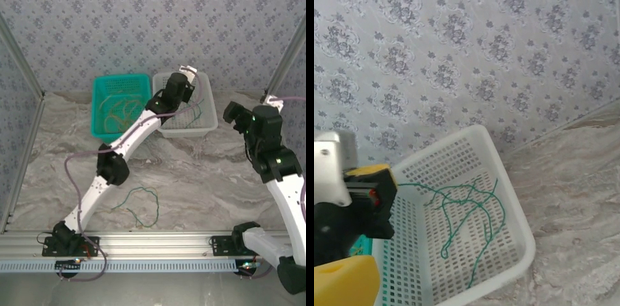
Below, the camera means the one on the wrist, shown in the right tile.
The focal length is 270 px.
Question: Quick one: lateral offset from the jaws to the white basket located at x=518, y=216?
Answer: Right: 1.8 cm.

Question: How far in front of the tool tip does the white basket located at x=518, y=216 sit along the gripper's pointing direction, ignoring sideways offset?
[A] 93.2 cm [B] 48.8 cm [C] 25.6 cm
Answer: C

